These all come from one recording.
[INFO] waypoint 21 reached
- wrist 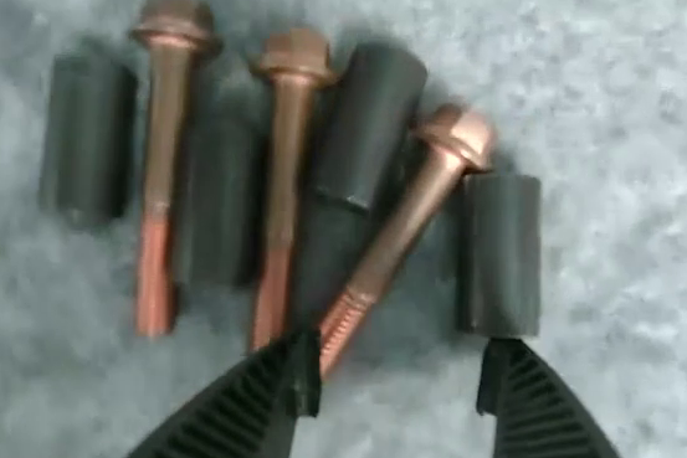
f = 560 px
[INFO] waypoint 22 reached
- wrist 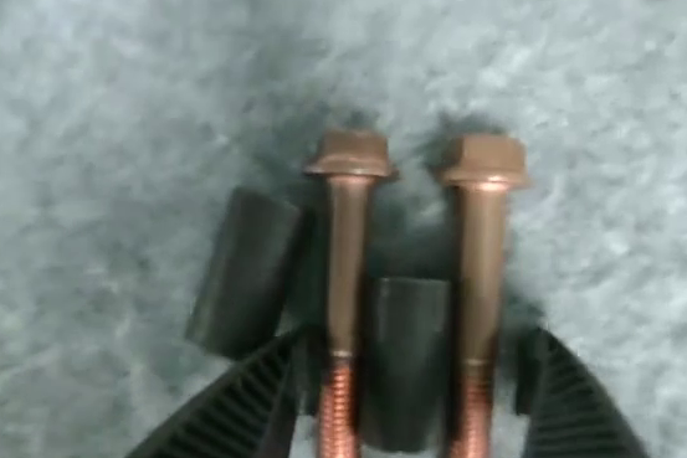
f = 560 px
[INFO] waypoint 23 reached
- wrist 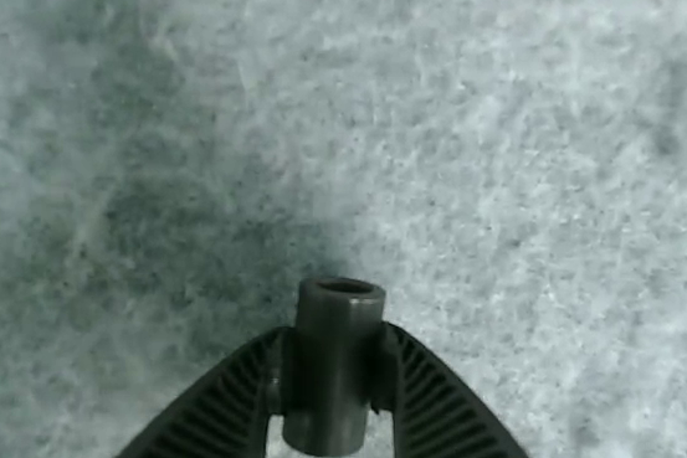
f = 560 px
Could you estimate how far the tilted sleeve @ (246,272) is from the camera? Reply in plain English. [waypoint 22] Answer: The depth is 11.2 cm.
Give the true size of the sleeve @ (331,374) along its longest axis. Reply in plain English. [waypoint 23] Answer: Around 3.8 cm long.
